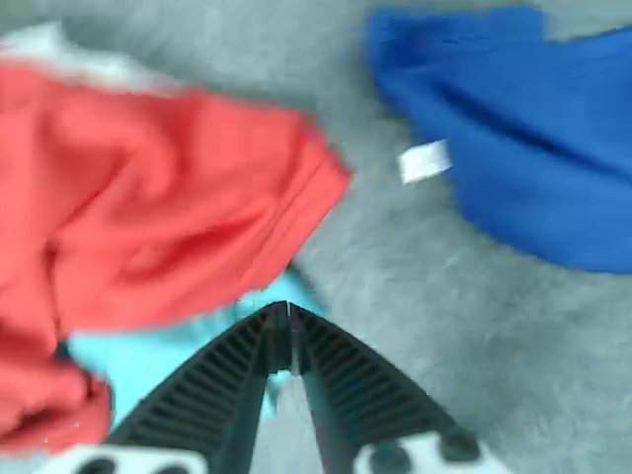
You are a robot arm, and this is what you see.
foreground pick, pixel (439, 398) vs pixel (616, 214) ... Pixel (616, 214).
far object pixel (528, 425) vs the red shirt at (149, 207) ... Pixel (528, 425).
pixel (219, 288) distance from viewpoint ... 20.9 cm.
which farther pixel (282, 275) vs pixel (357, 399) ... Pixel (282, 275).
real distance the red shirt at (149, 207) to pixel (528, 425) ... 23.0 cm.
